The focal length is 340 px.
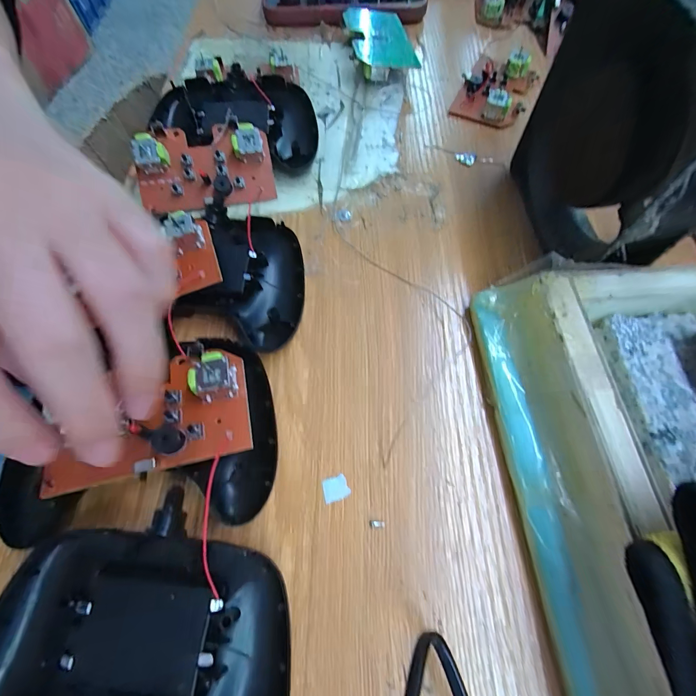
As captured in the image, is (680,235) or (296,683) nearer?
(296,683)

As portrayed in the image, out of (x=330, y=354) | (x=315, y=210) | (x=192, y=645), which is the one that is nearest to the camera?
(x=192, y=645)

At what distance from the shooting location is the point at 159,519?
149 millimetres

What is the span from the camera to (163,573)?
0.144 m

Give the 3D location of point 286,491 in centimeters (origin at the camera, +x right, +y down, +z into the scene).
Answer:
(-3.1, 7.2, 16.9)

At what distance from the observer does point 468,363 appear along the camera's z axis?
0.653ft

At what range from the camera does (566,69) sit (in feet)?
0.638

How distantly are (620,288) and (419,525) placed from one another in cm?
15.5

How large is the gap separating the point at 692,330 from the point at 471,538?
16.1cm

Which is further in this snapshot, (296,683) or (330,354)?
(330,354)

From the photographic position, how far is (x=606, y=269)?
0.578ft

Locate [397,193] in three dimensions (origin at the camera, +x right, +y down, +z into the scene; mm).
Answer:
(37, -116, 254)

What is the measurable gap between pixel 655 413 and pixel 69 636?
0.272 metres

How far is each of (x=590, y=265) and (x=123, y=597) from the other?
265 mm

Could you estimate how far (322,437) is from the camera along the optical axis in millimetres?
181

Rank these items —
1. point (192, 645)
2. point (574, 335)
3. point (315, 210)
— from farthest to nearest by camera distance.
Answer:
point (315, 210) > point (574, 335) > point (192, 645)

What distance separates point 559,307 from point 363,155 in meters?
0.189

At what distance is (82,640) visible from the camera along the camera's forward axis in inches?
5.32

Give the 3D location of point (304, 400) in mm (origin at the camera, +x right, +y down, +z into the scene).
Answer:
(-24, 29, 190)

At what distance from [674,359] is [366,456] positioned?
166mm

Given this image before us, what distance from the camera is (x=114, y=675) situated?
0.432 ft

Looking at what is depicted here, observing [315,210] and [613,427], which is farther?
[315,210]

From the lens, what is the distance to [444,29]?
396 millimetres
